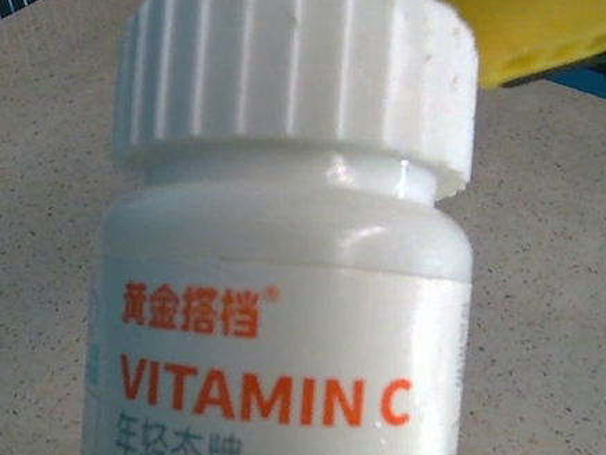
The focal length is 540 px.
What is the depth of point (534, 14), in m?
0.123
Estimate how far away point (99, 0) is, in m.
0.588
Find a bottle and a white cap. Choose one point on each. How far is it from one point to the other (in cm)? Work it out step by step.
Bottle: at (279, 310), depth ≈ 4.6 cm
White cap: at (334, 57), depth ≈ 4.5 cm
Offset in the image plane ≈ 2.2 cm
Depth offset = 4.6 − 4.5 = 0.1 cm
Distance = √(offset in the image plane² + depth offset²) = √(2.2² + 0.1²) = 2.2 cm
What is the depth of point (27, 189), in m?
0.406
